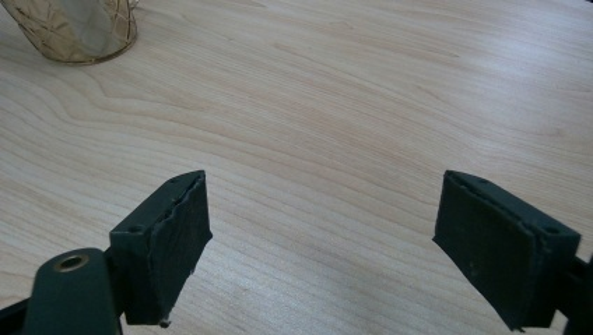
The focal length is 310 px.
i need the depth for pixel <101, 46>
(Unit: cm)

21.4 centimetres.

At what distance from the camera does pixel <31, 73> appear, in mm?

210 millimetres.

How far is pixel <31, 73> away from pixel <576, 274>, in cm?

29.6 centimetres.

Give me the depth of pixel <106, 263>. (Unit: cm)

6.4 centimetres.

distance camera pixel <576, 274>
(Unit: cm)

6.1 centimetres.

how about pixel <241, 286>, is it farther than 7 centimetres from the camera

Yep.

